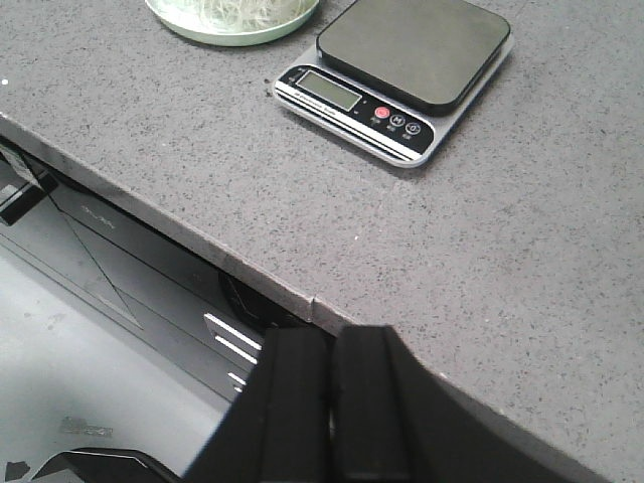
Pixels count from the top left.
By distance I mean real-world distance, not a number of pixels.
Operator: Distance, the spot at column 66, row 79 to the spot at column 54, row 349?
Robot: about 90.6 cm
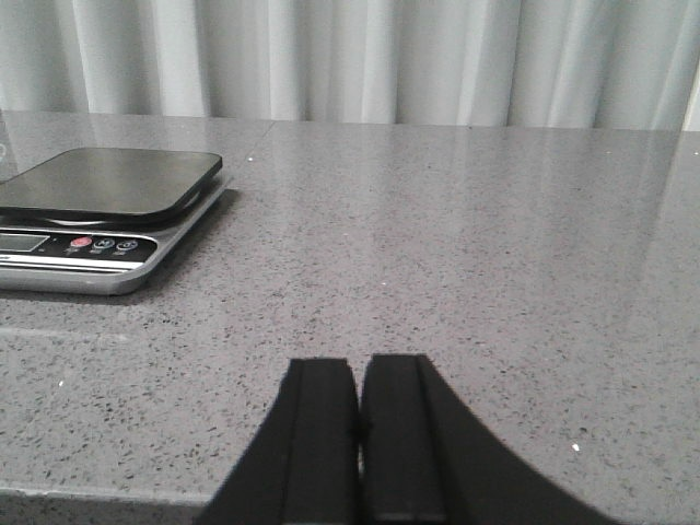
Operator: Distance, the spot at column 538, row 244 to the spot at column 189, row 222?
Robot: about 25.1 cm
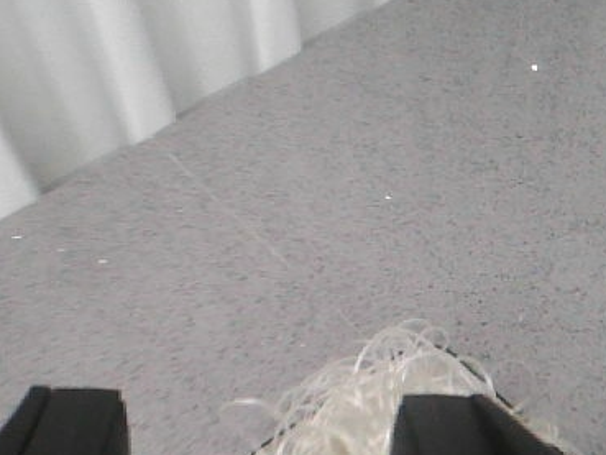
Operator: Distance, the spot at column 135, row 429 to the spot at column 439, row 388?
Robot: about 17.8 cm
